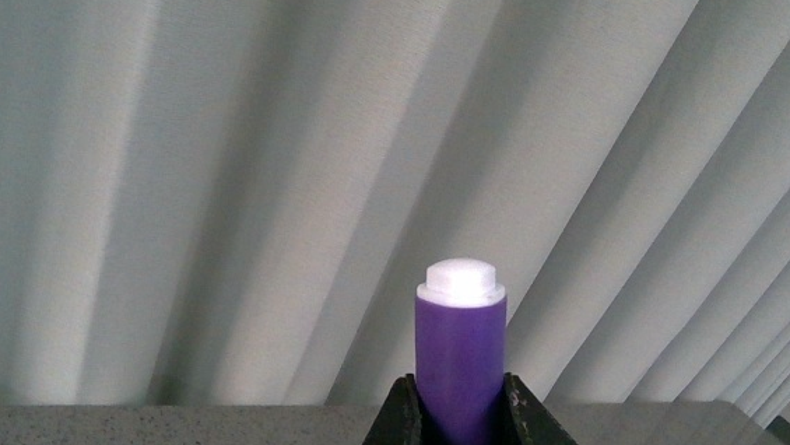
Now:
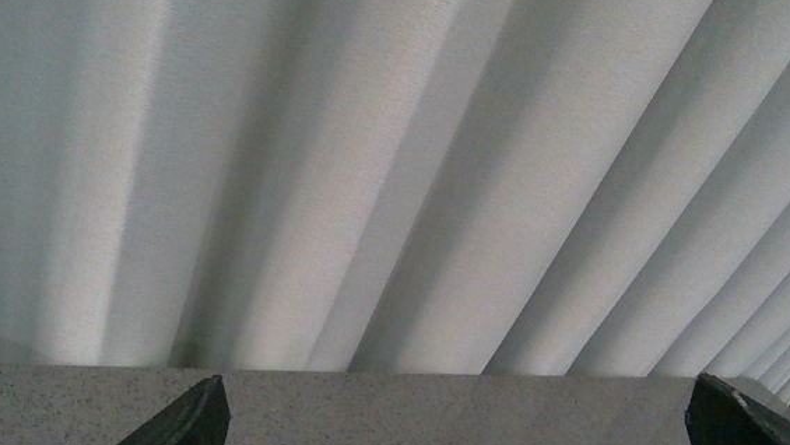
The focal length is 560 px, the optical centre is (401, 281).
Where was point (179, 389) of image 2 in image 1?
[156, 427]
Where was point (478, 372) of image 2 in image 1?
hidden
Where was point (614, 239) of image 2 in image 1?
[588, 270]
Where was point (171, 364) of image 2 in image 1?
[148, 401]
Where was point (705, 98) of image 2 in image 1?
[672, 136]
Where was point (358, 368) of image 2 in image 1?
[337, 399]
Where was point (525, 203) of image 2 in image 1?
[499, 238]
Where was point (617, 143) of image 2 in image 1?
[587, 180]
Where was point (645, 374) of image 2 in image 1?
[622, 400]
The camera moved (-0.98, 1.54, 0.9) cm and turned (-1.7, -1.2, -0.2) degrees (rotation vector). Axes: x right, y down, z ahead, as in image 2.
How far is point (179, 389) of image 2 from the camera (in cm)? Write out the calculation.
Same point in image 1: (156, 427)
Lens distortion: small
With the camera's turn undone = (156, 427) rotated by (1.7, 1.2, 0.2) degrees = (171, 407)
Parallax in y = 407 - 389 = 18 px
Pixels from centre = 407 - 281 = 126 px
Depth = (focal length * move down - pixels from centre * move ahead) / parallax = (560 * 1.54 - 126 * 0.9) / 18 = (862.4 - 113.4) / 18 = 749 / 18 = 41.6 cm
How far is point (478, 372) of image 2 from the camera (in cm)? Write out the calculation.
Same point in image 1: hidden, so can't triangulate
Depth ~ 60.8 cm
